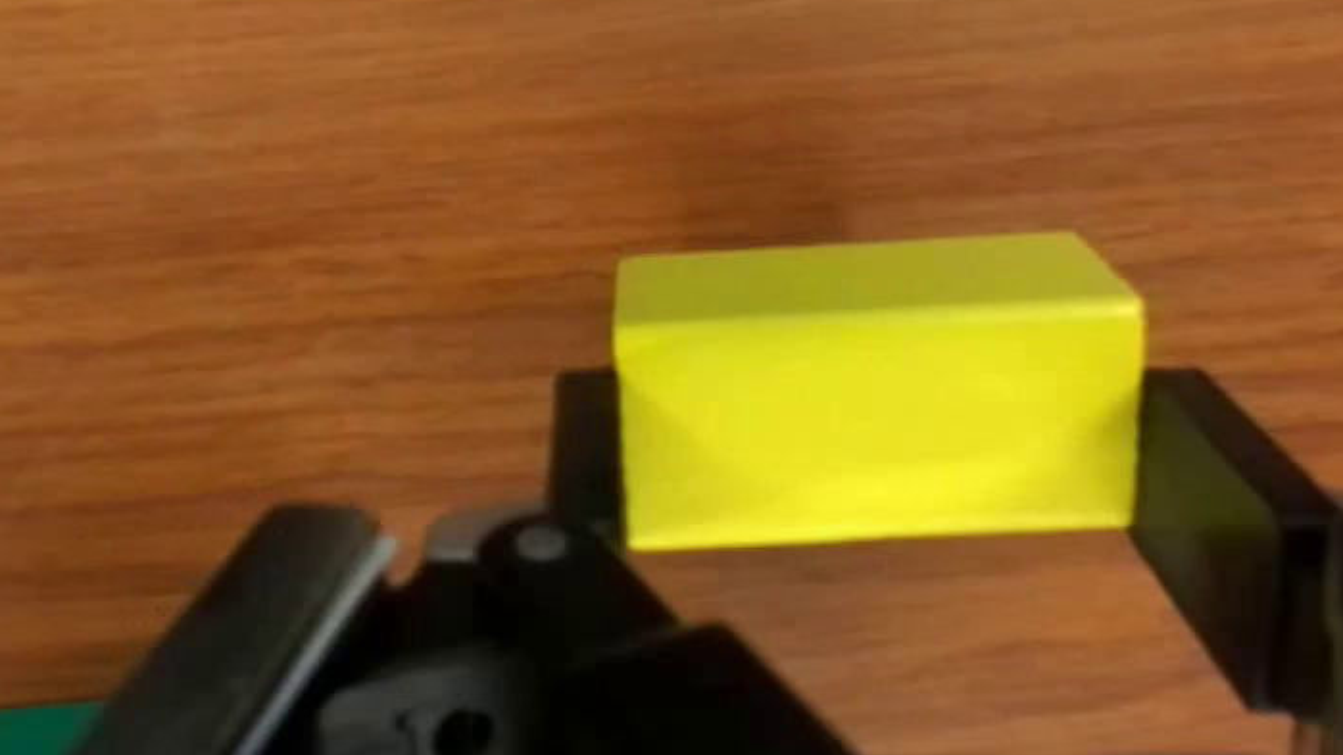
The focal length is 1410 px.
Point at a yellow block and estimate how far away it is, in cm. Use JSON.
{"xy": [882, 387], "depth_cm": 16.5}
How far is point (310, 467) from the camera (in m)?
0.239
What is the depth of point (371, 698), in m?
0.110
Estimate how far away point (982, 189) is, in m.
0.230
